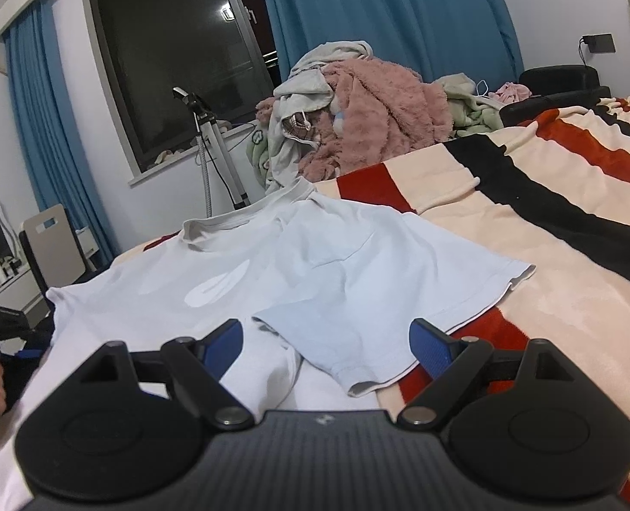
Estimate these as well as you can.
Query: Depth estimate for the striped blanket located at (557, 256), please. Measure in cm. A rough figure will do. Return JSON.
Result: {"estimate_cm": 23}
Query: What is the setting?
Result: A bedroom, on a bed
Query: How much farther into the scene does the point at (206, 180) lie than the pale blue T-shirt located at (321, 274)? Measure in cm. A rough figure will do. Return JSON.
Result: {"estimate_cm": 107}
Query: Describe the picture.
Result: A black gripper with blue pads faces a pale T-shirt spread on a striped bed cover, with a heap of fabrics, a window and blue curtains behind.
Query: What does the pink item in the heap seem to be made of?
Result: It seems to be made of soft, fluffy fabric.
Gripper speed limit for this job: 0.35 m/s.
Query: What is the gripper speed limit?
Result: 0.35 m/s
